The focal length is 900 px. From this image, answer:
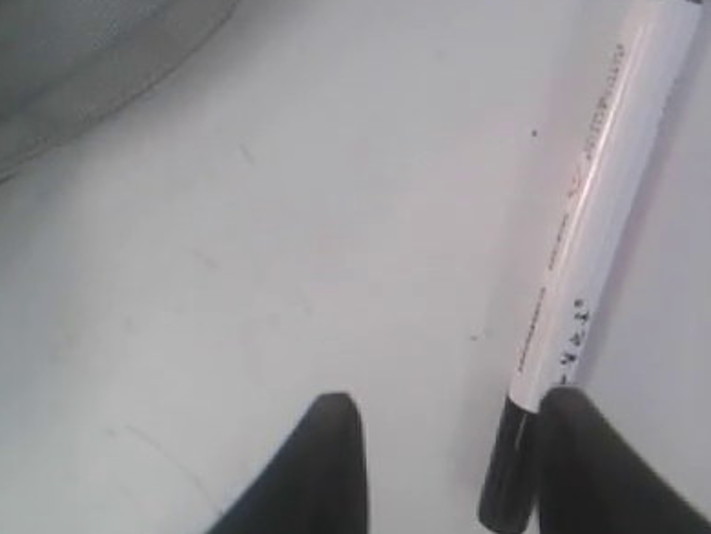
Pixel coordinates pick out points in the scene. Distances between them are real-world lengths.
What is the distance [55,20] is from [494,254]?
121 mm

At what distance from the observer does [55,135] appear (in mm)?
221

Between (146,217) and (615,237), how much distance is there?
0.395ft

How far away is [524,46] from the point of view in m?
0.207

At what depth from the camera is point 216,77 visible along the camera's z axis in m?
0.226

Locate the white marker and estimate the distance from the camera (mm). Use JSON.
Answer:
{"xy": [600, 194], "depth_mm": 209}

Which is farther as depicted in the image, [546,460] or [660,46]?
[660,46]

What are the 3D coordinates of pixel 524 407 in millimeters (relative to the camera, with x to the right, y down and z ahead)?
(42, 35, 220)

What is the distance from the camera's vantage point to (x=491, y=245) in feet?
0.722

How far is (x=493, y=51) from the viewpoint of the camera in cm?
20.9

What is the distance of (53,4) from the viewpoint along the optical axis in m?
0.223

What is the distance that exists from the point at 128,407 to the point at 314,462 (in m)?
0.168

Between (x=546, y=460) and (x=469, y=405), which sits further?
(x=469, y=405)

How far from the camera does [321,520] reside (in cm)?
9.1

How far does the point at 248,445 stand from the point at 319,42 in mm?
110

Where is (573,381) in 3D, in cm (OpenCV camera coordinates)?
(5.4, 2.9, 22.2)

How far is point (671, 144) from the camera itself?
0.670 ft
